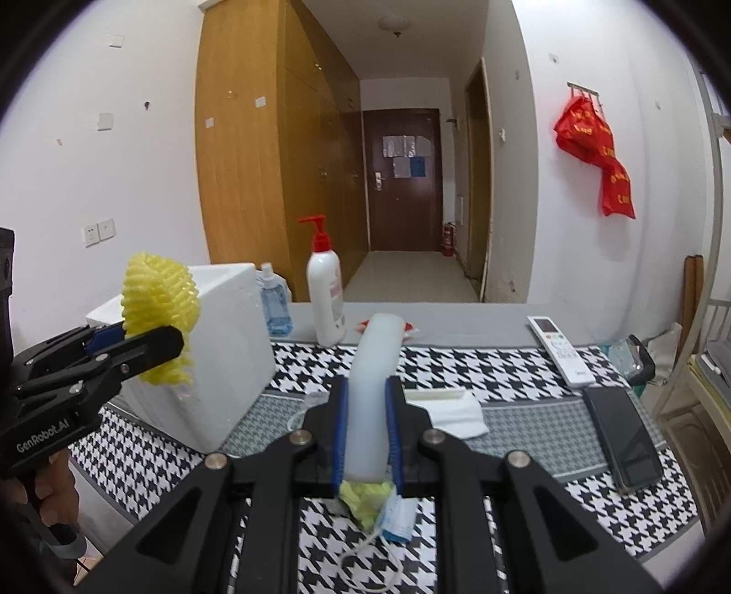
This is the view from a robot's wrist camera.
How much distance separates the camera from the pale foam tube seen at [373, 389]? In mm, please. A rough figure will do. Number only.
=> 126
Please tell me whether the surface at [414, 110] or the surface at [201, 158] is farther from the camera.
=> surface at [414, 110]
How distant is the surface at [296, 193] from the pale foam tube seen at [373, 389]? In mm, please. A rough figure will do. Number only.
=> 1614
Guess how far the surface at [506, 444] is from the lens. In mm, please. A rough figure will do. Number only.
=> 242
